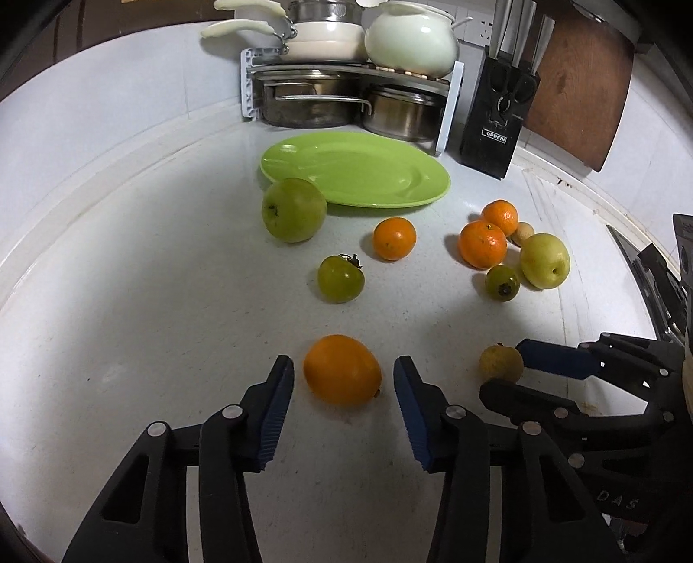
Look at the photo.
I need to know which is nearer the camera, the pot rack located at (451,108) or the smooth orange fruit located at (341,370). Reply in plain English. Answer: Depth-wise, of the pot rack located at (451,108) and the smooth orange fruit located at (341,370), the nearer is the smooth orange fruit.
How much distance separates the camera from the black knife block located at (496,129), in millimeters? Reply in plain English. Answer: The z-distance from the camera to the black knife block located at (496,129) is 309 mm.
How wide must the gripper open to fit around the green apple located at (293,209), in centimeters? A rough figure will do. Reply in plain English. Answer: Measured across, the green apple located at (293,209) comes to 5 cm.
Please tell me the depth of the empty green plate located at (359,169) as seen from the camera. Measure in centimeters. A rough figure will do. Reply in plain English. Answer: The empty green plate located at (359,169) is at a depth of 29 cm.
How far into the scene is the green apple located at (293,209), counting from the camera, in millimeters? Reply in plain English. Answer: Measured from the camera, the green apple located at (293,209) is 174 mm away.
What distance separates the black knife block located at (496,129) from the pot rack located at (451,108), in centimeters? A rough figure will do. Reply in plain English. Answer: The vector from the black knife block located at (496,129) to the pot rack located at (451,108) has a length of 8 cm.
